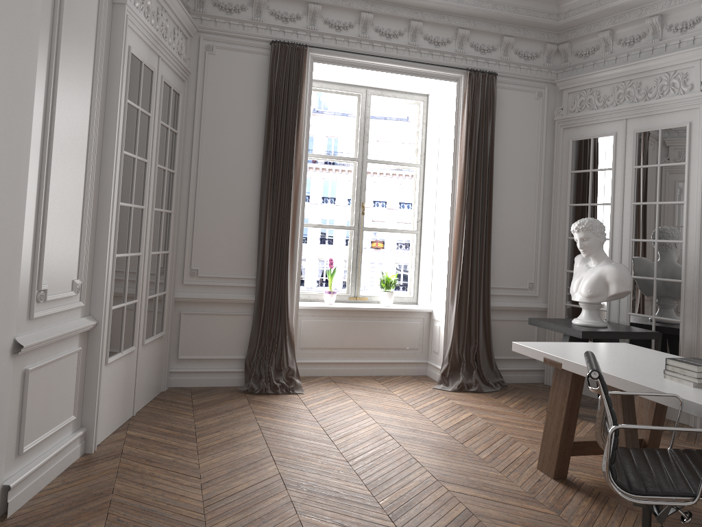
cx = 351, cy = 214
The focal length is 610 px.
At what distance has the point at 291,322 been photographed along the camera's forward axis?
546cm

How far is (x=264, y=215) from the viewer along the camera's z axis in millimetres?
5419

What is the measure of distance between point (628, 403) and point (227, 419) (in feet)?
8.87

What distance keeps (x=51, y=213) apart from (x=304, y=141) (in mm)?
2821

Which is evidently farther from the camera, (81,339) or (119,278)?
(119,278)

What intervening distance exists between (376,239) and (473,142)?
374 cm

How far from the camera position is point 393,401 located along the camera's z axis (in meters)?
5.19

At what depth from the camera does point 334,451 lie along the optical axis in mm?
3892

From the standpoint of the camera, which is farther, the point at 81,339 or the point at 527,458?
the point at 527,458

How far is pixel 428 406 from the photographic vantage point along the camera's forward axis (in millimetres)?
5094

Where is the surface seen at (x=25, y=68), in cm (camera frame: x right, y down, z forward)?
(-143, -64, 266)

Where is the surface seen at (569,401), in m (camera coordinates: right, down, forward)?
(1.28, 1.10, 3.55)

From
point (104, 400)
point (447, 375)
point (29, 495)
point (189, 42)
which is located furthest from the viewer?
point (447, 375)

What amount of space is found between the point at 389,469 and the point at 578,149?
3868mm

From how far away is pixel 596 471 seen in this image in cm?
381

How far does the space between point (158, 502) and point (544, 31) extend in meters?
5.53

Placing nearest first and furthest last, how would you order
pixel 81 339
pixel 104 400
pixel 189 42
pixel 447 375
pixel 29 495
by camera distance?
pixel 29 495
pixel 81 339
pixel 104 400
pixel 189 42
pixel 447 375

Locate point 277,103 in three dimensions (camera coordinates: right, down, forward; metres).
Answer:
(-0.67, -1.01, 5.51)

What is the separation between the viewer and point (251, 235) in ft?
18.0

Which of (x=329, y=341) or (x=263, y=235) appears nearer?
(x=263, y=235)

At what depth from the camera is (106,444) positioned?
3779mm

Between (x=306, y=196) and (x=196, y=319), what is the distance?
4182 millimetres

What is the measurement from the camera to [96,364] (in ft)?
11.9
